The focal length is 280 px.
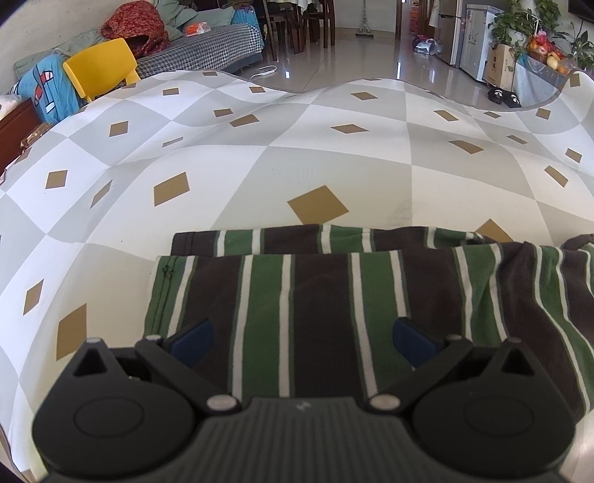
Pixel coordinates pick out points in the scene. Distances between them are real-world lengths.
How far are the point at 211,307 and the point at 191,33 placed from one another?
1.844 meters

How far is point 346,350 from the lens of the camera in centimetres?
15.7

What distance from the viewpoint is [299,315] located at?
173mm

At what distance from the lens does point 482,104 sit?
1325 millimetres

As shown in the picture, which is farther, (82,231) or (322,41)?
(322,41)

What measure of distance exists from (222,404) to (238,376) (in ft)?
0.332

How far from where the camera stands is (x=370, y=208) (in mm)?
245

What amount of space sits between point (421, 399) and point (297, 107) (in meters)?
0.481

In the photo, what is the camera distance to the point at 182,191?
0.921 ft

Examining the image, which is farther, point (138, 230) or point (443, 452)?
point (138, 230)

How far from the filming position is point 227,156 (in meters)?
0.316

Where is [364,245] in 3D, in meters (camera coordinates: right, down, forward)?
(0.046, -0.009, 0.205)

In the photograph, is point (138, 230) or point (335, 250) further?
point (138, 230)

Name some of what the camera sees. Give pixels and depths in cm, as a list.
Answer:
- sofa (208,45): 110.0 cm
- yellow chair (100,67): 52.3 cm
- checked tablecloth (297,149): 31.4 cm

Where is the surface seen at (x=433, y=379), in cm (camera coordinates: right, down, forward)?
(3.6, 3.4, 6.5)

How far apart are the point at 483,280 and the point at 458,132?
370 millimetres

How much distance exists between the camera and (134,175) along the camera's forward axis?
325mm

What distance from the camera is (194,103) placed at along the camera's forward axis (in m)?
0.579
